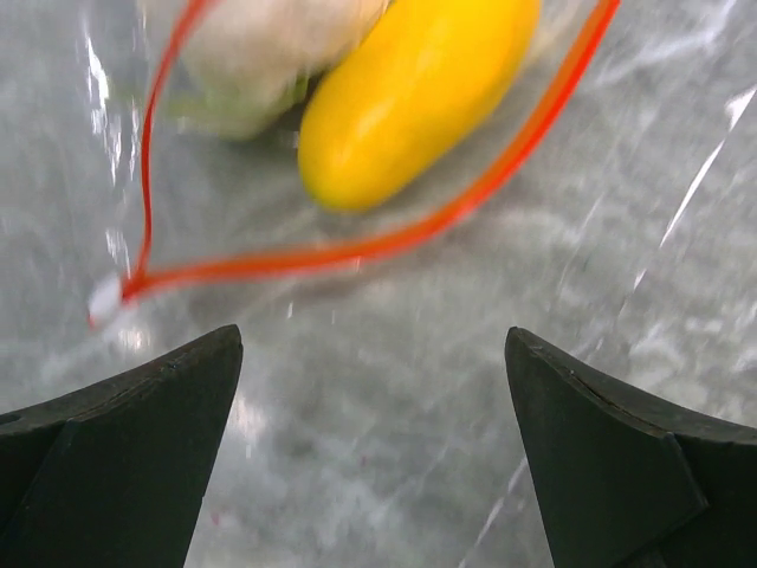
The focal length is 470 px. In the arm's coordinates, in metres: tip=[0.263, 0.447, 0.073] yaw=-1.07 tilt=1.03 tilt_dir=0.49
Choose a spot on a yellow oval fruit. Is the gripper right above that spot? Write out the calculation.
Yellow oval fruit: pixel (414, 95)
Spot straight below the gripper: (375, 343)
Gap right in the image ≈ 0.015 m
Gap up in the image ≈ 0.088 m
Image right, in the arm's axes = (cos(yaw), sin(yaw)) = (cos(-1.07), sin(-1.07)) = (0.480, -0.877)
Image up, in the arm's axes = (-sin(yaw), cos(yaw)) = (0.877, 0.480)
Move = gap right * image right + gap up * image up = 0.015 * (0.480, -0.877) + 0.088 * (0.877, 0.480) = (0.084, 0.029) m
Goal = tip + move = (0.263, 0.447) + (0.084, 0.029) = (0.347, 0.476) m
Length of the move = sqrt(0.084^2 + 0.029^2) = 0.089 m
Lined up (within 0.02 m)? 0.089 >= 0.02, so no
